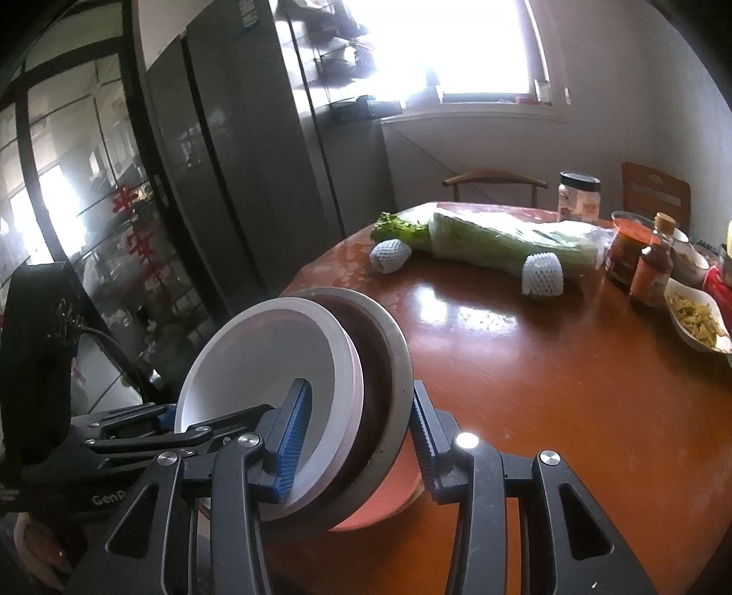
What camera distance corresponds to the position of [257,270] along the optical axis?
125.6 centimetres

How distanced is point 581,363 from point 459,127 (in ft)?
4.106

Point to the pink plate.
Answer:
(389, 494)

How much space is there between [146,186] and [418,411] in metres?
1.707

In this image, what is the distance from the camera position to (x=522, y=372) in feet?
0.871

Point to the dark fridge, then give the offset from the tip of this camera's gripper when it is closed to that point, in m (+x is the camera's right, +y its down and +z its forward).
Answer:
(238,174), offset (-0.482, -0.582, 0.806)

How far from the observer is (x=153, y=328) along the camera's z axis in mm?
1129

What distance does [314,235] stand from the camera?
98.3 cm

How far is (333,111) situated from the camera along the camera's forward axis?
827mm

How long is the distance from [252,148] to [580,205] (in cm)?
100.9

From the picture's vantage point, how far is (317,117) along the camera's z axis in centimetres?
77.2

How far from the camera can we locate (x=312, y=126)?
76.6 centimetres

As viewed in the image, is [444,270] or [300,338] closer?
[300,338]

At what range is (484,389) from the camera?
26.3 centimetres

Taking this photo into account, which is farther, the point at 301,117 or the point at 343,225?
the point at 343,225

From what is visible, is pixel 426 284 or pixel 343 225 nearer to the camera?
pixel 426 284

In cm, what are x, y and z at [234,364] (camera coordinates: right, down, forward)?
(-7.4, 3.0, 15.1)

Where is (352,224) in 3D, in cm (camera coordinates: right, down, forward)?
(-3.3, -35.0, 107.5)

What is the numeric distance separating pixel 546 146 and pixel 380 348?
1.400 m
